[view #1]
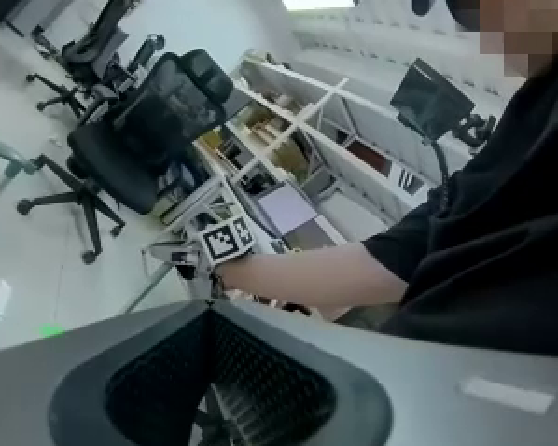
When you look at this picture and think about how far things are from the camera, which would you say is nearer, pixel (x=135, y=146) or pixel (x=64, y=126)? pixel (x=135, y=146)
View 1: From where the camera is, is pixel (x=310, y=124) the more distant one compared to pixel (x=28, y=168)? yes
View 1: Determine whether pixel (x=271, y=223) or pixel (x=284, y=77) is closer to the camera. pixel (x=271, y=223)
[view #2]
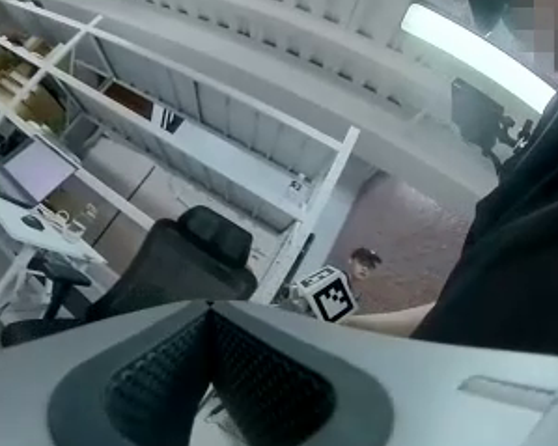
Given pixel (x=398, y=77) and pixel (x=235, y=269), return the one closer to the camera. pixel (x=235, y=269)
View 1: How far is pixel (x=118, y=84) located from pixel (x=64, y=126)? 1.9 feet
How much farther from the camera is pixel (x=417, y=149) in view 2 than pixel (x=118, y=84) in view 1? 1.7 feet
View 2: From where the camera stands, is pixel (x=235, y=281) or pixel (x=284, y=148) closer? pixel (x=235, y=281)
